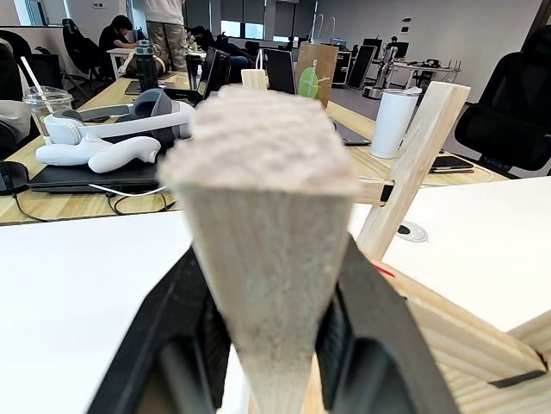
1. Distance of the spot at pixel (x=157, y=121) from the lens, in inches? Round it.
22 in
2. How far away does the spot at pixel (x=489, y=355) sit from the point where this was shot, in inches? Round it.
4 in
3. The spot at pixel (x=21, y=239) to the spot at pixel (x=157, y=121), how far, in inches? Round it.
13 in
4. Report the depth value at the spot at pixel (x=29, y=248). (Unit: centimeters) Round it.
34 cm
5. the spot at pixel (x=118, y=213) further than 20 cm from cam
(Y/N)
Y
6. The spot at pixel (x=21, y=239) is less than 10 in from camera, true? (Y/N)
N
